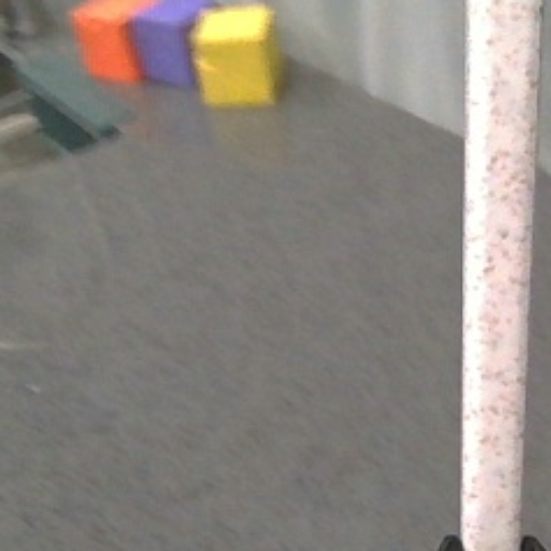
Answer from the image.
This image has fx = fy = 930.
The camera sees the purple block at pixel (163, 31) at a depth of 83.2 cm.
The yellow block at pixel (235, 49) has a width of 7.5 cm.
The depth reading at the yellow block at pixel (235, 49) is 79.6 cm.
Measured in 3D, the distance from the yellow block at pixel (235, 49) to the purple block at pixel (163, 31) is 8.5 cm.
